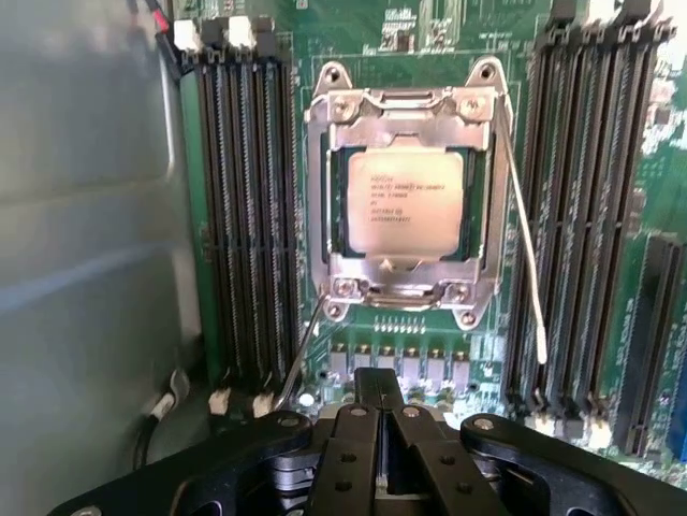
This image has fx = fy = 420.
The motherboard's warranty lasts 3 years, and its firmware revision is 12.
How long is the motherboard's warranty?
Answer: 3 years
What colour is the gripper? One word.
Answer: Black
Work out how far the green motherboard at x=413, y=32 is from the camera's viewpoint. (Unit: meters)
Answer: approximately 0.151 metres
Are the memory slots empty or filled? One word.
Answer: Empty
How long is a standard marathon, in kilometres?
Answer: About 42.2 km
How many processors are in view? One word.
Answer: One
